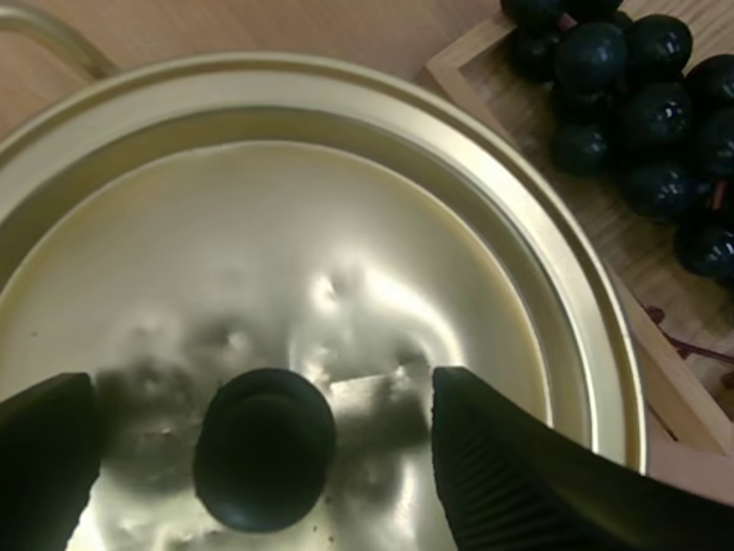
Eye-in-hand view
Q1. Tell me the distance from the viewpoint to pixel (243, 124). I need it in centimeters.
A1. The distance from the camera to pixel (243, 124) is 13.4 cm.

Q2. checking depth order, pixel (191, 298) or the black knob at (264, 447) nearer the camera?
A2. In this photo, of pixel (191, 298) and the black knob at (264, 447), the one closer to the camera is the black knob at (264, 447).

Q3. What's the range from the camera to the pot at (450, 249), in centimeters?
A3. From the viewpoint of this photo, the pot at (450, 249) is 14.2 cm away.

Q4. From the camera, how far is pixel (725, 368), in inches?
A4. From the viewpoint of this photo, pixel (725, 368) is 8.6 in away.

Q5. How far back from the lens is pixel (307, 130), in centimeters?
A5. The distance between the lens and pixel (307, 130) is 13.8 cm.

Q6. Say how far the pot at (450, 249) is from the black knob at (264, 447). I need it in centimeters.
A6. The segment joining the pot at (450, 249) and the black knob at (264, 447) has a length of 6.5 cm.

